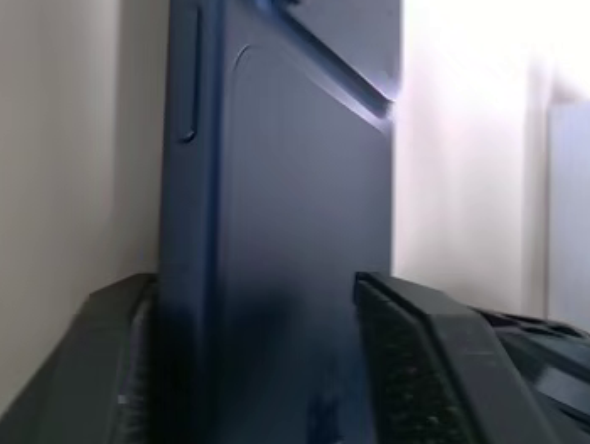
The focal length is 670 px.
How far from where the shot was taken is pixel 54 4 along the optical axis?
0.097m

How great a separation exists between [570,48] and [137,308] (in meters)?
0.265

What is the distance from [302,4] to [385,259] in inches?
2.27

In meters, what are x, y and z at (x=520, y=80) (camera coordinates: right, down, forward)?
(0.079, -0.050, 0.251)

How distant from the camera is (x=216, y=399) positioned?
81mm

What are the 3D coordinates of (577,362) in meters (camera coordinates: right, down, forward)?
(0.062, 0.031, 0.156)

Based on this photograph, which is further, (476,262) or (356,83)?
(476,262)

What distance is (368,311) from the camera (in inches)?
3.68

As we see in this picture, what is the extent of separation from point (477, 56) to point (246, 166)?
155mm

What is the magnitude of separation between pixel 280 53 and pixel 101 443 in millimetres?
64

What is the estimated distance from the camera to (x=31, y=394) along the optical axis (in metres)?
0.064

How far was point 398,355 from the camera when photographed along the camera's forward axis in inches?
3.25

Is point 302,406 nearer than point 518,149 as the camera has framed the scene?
Yes

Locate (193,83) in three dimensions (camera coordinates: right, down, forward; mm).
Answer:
(-14, -18, 87)

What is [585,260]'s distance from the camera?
0.277m

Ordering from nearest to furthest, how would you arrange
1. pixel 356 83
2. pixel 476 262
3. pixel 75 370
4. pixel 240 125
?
pixel 75 370
pixel 240 125
pixel 356 83
pixel 476 262

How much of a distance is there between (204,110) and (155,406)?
0.038 m

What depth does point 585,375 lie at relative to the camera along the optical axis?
0.156 m

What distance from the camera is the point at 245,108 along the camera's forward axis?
0.297 feet

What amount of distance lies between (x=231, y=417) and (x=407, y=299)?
0.026m

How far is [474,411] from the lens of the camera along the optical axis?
0.066 m

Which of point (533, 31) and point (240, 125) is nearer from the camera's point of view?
point (240, 125)

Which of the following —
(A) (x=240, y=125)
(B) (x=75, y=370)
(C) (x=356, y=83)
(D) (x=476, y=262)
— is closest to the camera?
(B) (x=75, y=370)
